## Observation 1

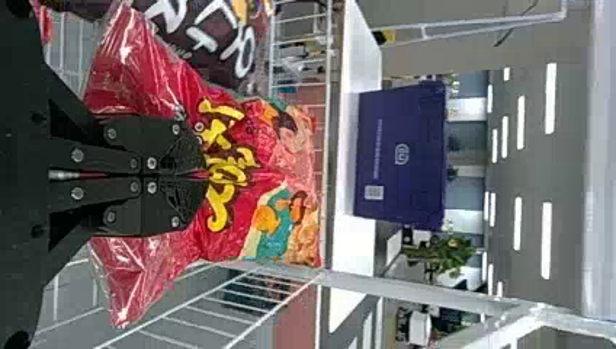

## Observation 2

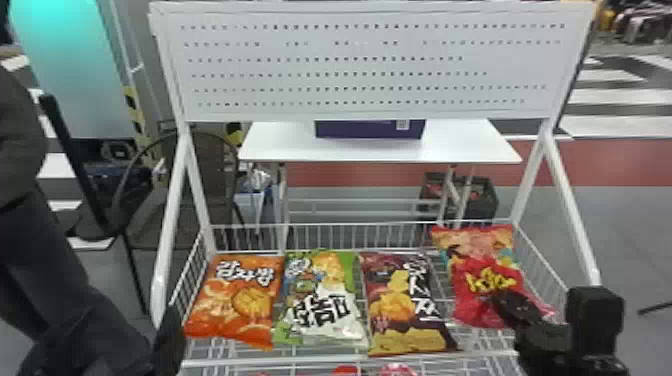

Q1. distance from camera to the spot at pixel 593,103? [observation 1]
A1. 0.9 ft

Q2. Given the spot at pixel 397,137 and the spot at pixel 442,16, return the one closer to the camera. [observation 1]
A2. the spot at pixel 397,137

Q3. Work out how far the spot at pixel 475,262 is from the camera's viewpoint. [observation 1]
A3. 26.5 ft

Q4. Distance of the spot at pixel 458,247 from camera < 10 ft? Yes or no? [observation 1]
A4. no

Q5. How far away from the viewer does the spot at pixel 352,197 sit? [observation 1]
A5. 4.0 ft

